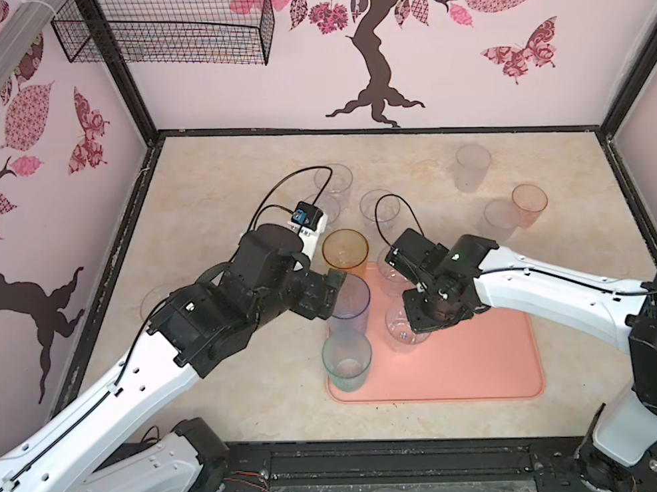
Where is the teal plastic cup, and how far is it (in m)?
(346, 357), 0.857 m
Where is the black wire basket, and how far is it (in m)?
(122, 12), 0.962 m
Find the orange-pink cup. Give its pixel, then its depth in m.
(525, 197), 1.015 m
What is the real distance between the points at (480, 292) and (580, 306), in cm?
12.1
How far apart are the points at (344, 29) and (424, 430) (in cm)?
80.2
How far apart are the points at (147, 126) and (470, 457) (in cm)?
101.5
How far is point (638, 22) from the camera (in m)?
1.08
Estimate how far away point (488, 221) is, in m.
0.97
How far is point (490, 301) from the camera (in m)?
0.59
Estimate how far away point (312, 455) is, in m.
0.79
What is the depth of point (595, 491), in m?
0.73
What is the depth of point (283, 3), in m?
1.00
